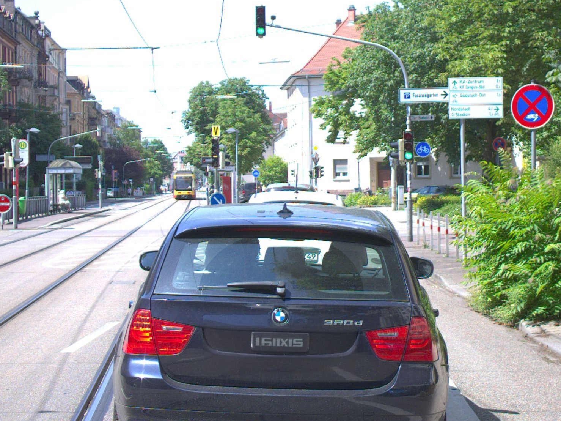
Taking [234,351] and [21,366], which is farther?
[21,366]

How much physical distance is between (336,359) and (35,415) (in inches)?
122

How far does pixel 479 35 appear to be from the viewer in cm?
4641

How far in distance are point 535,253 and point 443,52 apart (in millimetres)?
38315

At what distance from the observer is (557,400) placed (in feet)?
32.3

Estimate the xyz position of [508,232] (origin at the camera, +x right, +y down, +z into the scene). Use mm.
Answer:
(2838, 266, 16142)

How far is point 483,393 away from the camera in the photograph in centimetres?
1004

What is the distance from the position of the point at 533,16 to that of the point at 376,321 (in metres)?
37.3

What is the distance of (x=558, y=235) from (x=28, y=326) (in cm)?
621

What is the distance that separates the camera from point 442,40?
54.2m

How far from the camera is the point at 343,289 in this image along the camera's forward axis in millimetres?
7783

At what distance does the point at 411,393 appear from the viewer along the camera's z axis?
611cm

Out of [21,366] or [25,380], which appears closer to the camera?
[25,380]

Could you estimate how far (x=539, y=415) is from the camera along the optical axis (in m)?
9.13

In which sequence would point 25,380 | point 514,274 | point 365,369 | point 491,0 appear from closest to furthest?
point 365,369
point 25,380
point 514,274
point 491,0

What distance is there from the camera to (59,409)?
895 centimetres

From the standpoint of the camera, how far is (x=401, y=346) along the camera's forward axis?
6132 mm

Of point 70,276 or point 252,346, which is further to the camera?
point 70,276

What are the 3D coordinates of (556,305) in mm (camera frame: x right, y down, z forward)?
(3131, 1067, 14752)

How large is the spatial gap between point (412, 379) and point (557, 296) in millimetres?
8942

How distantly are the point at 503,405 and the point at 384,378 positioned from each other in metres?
3.55

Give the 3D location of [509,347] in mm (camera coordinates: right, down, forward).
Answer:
(2325, 1382, 13213)

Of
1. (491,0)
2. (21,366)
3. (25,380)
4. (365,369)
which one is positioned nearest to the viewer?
(365,369)
